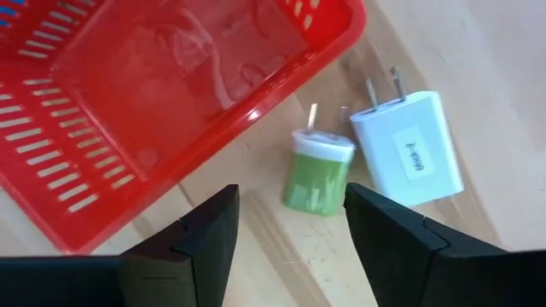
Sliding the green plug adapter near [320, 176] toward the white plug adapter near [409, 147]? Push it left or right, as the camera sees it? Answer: right
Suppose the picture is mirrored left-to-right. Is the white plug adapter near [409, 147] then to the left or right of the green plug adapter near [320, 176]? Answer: left
